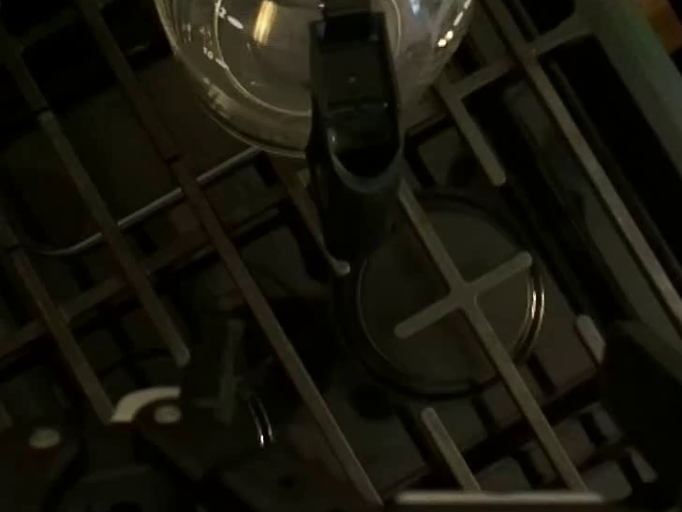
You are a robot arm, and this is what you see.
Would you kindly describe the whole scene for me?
This is a dim, close-up view looking down on a stovetop with long metal grates over round burners. A clear pot with a black handle sits at the top, and dark mechanical parts, probably the gripper's, show along the bottom edge.
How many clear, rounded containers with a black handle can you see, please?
Just one
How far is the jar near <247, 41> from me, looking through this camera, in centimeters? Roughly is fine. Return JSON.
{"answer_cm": 31}
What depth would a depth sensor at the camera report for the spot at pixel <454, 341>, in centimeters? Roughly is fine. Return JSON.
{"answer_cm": 41}
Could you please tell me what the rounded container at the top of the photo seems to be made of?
Clear glass
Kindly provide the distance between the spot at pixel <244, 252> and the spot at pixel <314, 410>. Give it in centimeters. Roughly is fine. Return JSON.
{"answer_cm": 10}
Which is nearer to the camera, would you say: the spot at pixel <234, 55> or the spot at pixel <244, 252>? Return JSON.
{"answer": "spot at pixel <234, 55>"}
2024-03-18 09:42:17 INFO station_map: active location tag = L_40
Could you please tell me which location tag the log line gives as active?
The active location tag is L_40.
